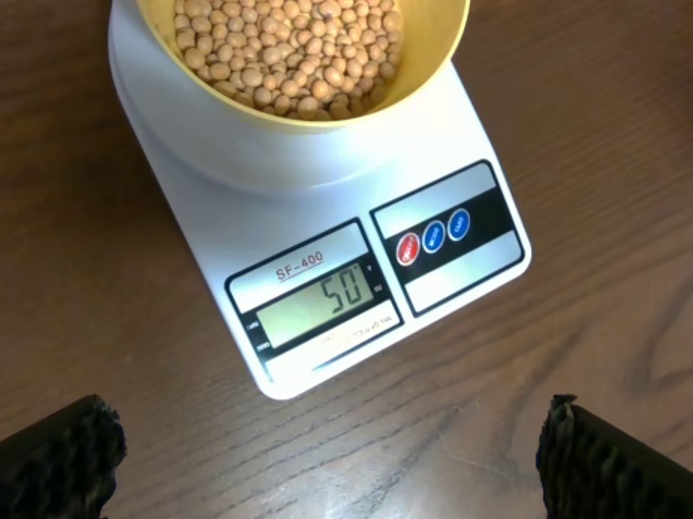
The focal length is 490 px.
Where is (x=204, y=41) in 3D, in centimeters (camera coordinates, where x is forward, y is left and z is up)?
(19.0, 5.6, 8.6)

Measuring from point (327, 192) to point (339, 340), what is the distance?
68 mm

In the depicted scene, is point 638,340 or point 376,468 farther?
point 638,340

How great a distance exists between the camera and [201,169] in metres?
0.201

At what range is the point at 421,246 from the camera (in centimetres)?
23.5

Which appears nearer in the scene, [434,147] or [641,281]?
[434,147]

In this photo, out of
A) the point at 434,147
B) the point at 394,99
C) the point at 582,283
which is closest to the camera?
the point at 394,99

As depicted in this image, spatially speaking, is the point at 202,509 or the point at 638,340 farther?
the point at 638,340

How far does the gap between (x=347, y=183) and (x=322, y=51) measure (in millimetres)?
58

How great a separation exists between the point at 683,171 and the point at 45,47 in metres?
0.356

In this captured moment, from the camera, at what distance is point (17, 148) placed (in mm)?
218

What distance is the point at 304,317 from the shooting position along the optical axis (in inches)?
8.69

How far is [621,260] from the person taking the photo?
0.281m

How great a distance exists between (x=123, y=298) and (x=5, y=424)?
0.073 m

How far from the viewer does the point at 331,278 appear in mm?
224

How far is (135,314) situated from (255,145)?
9.7 centimetres

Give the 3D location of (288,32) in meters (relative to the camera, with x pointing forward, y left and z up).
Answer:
(0.200, 0.024, 0.094)

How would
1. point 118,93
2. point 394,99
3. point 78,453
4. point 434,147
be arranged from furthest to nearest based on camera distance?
point 434,147, point 118,93, point 394,99, point 78,453

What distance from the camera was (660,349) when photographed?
0.281 m

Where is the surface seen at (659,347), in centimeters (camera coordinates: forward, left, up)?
(28.1, -18.0, -5.1)

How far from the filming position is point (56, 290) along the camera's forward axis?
0.711ft

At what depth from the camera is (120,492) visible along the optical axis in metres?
0.215

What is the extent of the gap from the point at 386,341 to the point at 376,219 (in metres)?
0.058
